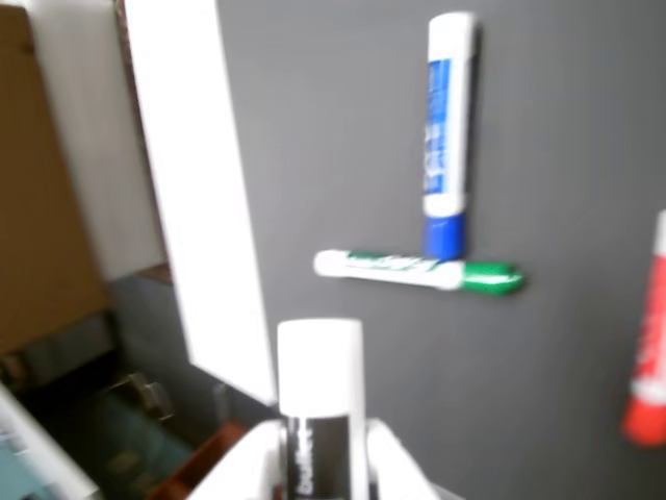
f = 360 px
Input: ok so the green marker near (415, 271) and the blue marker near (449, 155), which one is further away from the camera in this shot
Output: The green marker is further.
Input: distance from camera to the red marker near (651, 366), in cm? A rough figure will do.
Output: The camera is 16 cm from the red marker near (651, 366).
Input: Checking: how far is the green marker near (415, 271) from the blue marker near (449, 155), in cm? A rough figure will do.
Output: Roughly 7 cm in a straight line.
